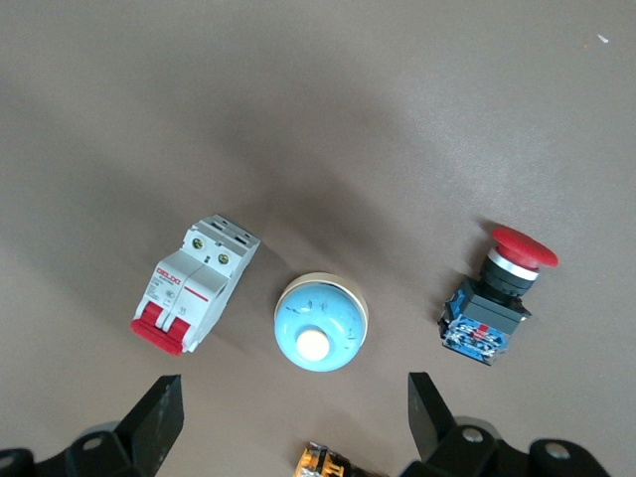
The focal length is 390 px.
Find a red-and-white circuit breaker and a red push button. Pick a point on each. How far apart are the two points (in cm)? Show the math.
Red-and-white circuit breaker: at (194, 286), depth ~ 20.7 cm
Red push button: at (496, 294), depth ~ 22.2 cm
Difference in the image plane ~ 17.0 cm
Depth difference = 22.2 - 20.7 = 1.5 cm
Total distance = sqrt(difference in the image plane**2 + depth difference**2) = sqrt(17.0**2 + 1.5**2) = 17.1 cm
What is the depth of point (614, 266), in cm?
23.2
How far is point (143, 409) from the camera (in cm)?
12.1
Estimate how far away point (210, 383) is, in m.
0.30
